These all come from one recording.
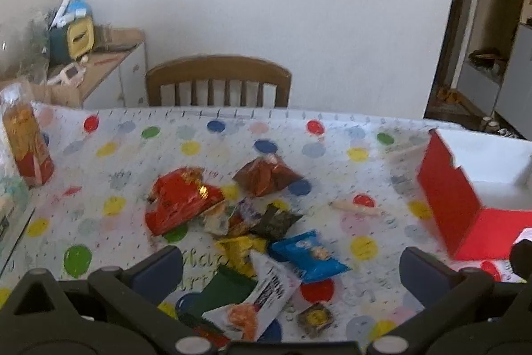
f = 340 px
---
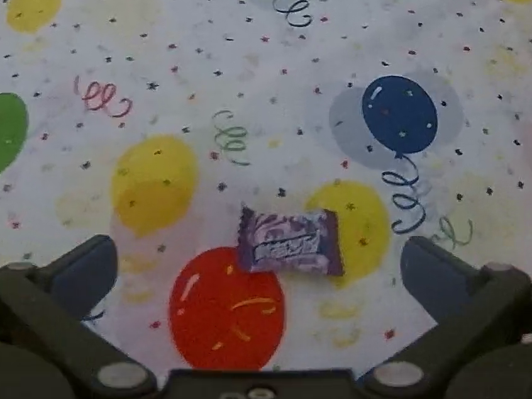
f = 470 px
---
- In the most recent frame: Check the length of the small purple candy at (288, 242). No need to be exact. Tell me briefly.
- 4 centimeters end to end.
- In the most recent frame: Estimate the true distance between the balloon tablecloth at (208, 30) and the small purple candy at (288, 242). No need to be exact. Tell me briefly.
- Around 13 centimeters, point to point.
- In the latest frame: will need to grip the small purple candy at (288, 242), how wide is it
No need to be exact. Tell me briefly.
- About 2 centimeters, judging by the image.
